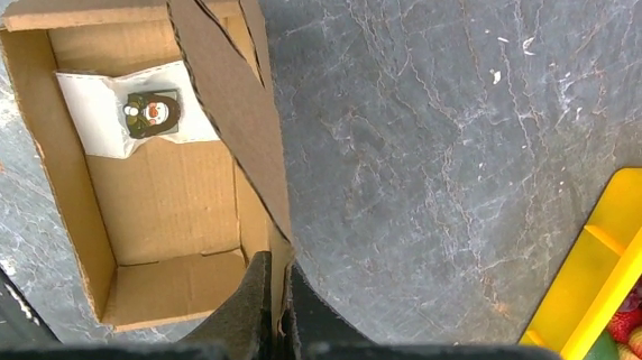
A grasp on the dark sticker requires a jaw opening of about 0.029 m.
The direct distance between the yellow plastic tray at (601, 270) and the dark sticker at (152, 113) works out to 0.352 m.
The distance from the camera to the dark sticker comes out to 0.235 m.
